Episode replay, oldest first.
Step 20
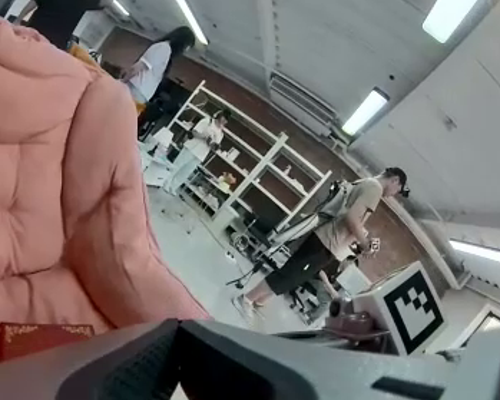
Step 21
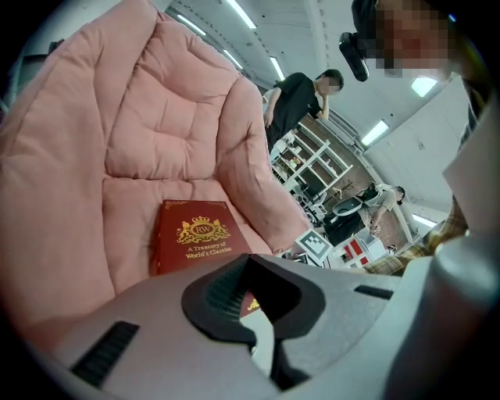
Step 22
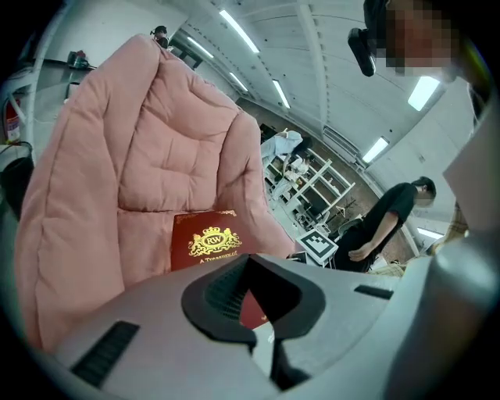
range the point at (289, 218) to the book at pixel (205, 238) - 329 cm.
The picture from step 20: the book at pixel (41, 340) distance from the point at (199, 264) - 231 cm.
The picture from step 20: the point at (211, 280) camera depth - 234 cm.
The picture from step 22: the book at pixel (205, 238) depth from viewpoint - 23 cm.
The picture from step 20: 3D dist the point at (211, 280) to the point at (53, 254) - 216 cm.
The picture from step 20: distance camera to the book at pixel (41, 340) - 19 cm.
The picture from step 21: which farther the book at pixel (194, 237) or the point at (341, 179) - The point at (341, 179).
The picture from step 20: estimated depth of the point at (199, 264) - 242 cm.
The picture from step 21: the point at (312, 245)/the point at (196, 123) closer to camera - The point at (312, 245).
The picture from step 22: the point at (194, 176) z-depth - 43 cm.
